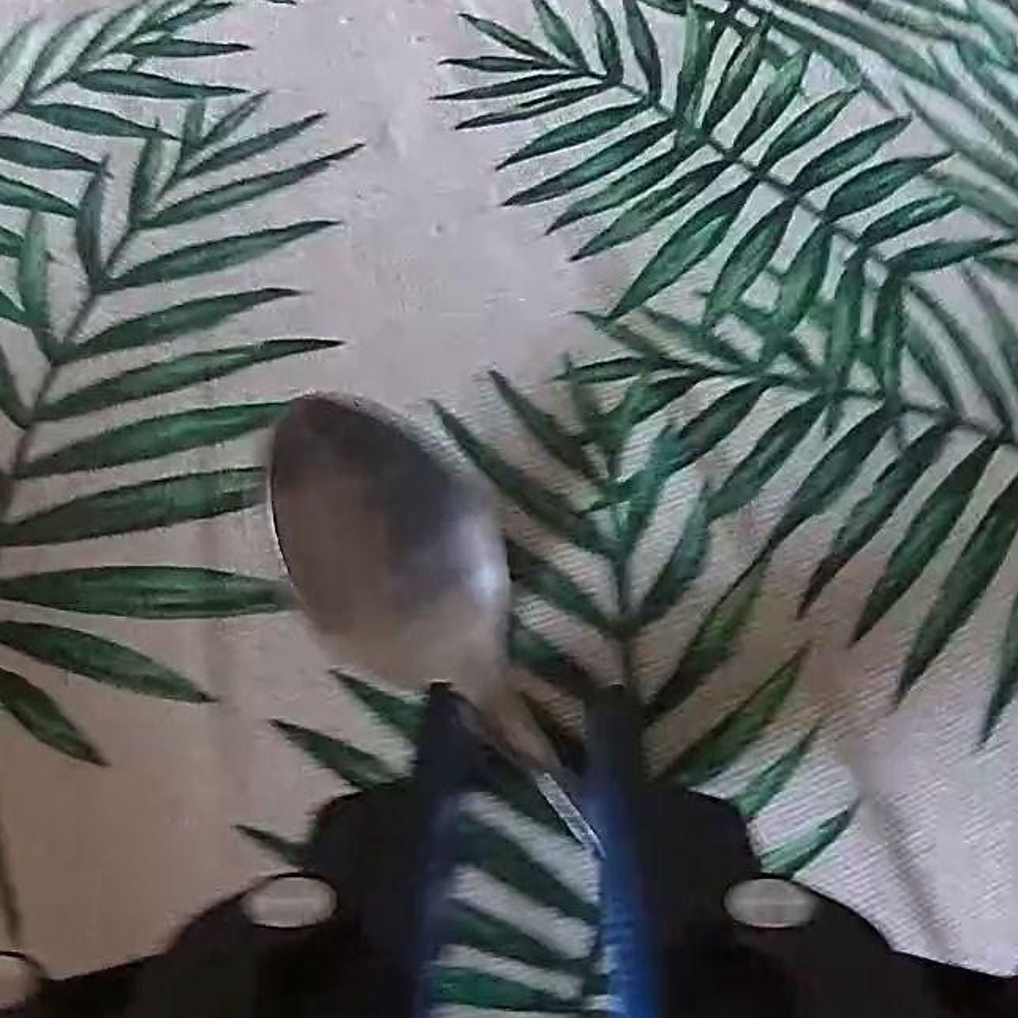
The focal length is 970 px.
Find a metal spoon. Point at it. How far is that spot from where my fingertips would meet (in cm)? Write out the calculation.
Where the fingertips would meet: at (528, 731), depth ≈ 13.1 cm
Metal spoon: at (386, 538), depth ≈ 13.0 cm
Forward = object depth − fingertip depth = 13.0 − 13.1 = -0.1 cm
Right of the fingertips ≈ -1.9 cm
Down from the fingertips ≈ -2.7 cm
Straight-line distance = √(forward² + right² + down²) = √((-0.1)² + (-1.9)² + (-2.7)²) = 3.3 cm
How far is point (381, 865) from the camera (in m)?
0.084
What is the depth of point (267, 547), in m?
0.139
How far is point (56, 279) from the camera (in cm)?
15.6
